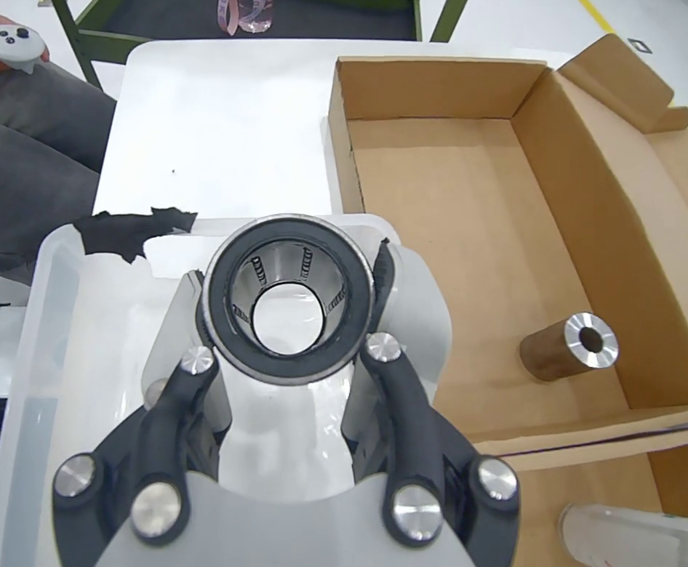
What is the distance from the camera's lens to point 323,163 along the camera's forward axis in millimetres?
338

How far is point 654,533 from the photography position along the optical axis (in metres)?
0.182

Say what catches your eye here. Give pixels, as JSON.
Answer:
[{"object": "ringed metal bearing", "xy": [289, 266]}]

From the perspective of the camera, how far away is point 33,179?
36.1 centimetres

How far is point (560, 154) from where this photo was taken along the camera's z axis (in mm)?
336

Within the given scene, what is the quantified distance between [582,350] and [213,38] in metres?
0.805

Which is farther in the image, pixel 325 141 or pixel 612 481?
pixel 325 141

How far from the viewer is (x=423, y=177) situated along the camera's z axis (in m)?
0.344

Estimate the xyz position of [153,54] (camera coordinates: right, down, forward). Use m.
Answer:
(-0.221, -0.266, 0.364)

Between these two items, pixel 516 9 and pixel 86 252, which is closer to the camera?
pixel 86 252

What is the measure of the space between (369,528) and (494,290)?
0.914ft

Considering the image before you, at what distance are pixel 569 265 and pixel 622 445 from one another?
170 millimetres

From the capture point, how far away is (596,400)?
283 mm

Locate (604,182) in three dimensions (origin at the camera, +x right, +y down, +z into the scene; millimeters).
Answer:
(216, -83, 297)

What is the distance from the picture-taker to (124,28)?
0.622m

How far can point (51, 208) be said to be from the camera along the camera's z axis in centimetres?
37.4

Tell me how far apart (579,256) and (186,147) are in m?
0.381

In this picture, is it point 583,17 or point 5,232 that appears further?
point 583,17
